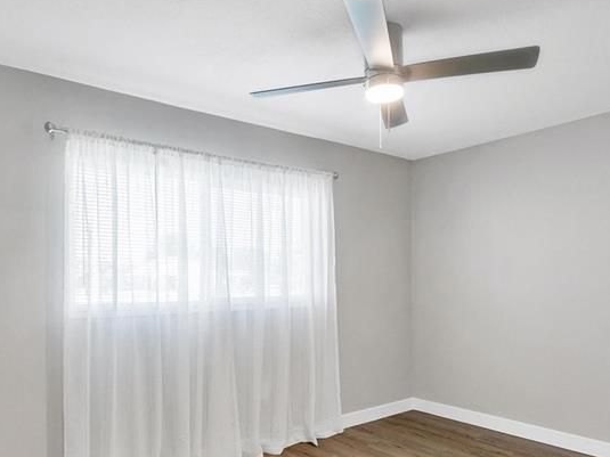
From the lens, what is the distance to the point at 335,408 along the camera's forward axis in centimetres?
385

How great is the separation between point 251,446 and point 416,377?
1.95 metres

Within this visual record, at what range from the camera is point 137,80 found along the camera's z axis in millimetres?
2955

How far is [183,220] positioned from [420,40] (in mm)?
1732

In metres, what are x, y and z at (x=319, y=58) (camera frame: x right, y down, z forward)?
(0.08, -0.88, 2.71)

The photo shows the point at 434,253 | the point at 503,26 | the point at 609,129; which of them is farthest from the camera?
the point at 434,253

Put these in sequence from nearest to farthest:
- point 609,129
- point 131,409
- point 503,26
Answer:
point 503,26
point 131,409
point 609,129

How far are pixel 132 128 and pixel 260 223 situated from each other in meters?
1.05

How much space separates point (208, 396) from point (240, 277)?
2.75 feet

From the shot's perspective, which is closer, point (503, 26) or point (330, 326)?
point (503, 26)

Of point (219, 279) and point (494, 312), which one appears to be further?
point (494, 312)

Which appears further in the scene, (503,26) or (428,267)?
(428,267)

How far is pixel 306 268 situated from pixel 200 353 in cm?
112

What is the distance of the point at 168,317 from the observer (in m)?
3.05

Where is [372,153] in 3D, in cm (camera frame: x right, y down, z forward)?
(61, -66, 457)

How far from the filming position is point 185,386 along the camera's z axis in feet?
9.94

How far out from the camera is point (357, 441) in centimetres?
368

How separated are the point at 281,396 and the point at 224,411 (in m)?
0.51

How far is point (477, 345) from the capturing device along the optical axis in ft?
13.6

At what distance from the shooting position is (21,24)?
234cm

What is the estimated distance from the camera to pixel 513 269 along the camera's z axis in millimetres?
3991

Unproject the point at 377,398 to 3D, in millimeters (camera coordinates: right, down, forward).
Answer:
(664, 1554, 4318)

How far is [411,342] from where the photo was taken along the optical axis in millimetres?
4656
